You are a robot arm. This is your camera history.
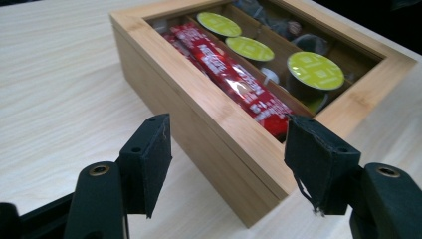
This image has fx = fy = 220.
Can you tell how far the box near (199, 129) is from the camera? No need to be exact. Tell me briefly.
Close to 173 millimeters.
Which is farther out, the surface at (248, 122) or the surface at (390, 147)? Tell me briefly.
the surface at (390, 147)
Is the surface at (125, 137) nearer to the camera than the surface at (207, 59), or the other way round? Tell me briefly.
The surface at (207, 59), I think.
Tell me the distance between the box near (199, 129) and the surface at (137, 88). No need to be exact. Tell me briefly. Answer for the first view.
Roughly 126 millimeters in a straight line.
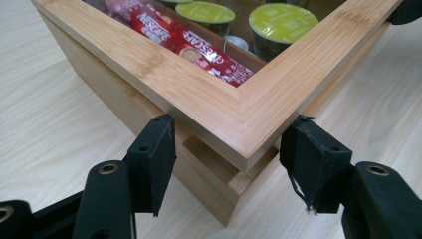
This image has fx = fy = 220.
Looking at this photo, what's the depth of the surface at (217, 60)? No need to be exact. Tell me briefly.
155 millimeters or so.
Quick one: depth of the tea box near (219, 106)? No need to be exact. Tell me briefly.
82 millimeters or so.
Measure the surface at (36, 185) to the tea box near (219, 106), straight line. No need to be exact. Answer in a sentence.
I get 175 millimeters.
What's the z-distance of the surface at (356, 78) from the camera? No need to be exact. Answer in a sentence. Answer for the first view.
It's 255 millimeters away.
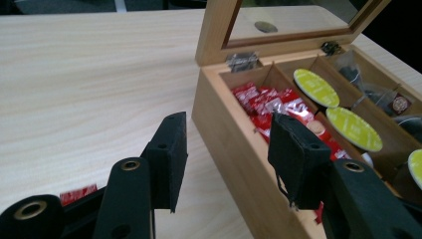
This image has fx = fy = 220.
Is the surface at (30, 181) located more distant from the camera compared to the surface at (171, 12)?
no
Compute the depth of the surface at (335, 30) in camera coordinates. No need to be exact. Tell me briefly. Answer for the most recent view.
252 millimeters or so.
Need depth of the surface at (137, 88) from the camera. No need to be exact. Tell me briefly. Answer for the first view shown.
About 260 millimeters from the camera.
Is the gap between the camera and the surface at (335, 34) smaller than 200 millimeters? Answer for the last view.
no
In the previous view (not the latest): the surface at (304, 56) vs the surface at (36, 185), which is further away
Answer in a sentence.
The more distant is the surface at (36, 185).
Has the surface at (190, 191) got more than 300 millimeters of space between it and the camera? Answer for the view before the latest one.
no
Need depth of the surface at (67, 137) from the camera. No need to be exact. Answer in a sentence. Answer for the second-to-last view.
The surface at (67, 137) sits about 195 millimeters away.
